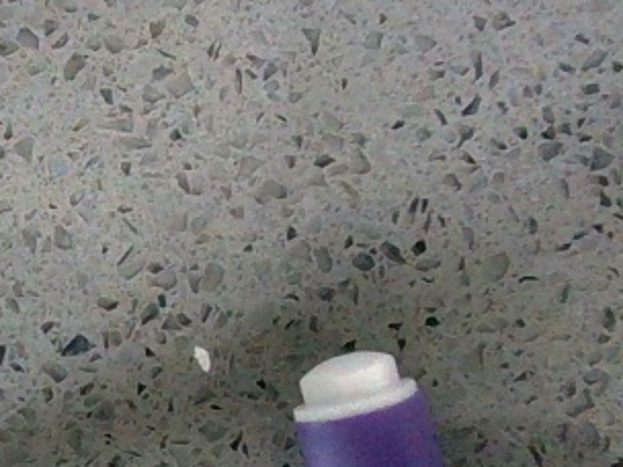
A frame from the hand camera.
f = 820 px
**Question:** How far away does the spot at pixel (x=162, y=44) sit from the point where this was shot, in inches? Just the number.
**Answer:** 4.4

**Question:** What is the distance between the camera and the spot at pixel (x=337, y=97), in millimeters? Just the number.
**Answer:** 112

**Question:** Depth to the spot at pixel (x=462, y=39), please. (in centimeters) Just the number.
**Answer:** 11.5

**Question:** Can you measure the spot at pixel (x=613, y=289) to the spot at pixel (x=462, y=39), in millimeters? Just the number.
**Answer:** 39

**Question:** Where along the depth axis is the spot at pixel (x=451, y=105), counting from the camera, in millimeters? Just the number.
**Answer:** 114

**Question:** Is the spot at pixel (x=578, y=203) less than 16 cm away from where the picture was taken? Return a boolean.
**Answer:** True

